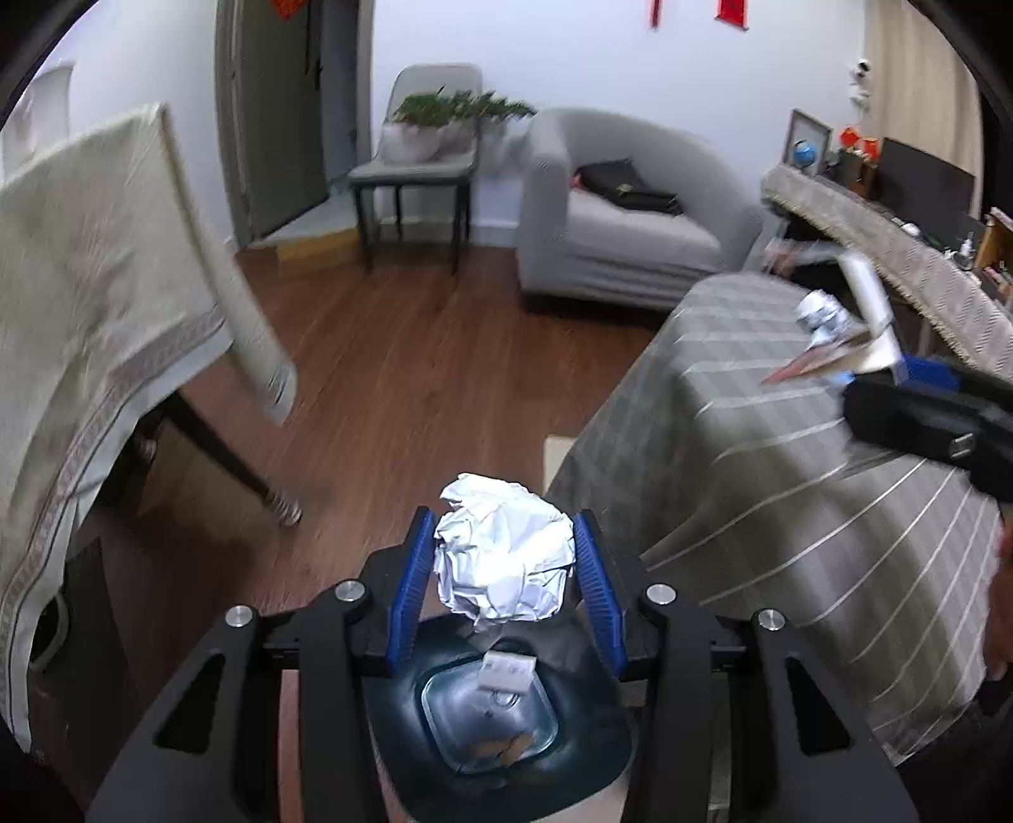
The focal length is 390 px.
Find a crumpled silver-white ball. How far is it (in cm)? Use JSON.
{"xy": [504, 558], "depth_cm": 10.2}
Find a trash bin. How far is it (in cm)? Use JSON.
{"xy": [596, 747], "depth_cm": 39.8}
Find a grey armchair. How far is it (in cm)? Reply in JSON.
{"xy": [633, 240], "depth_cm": 95.2}
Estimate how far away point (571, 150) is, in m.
1.130
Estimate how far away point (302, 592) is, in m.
0.578
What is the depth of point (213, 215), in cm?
137.0
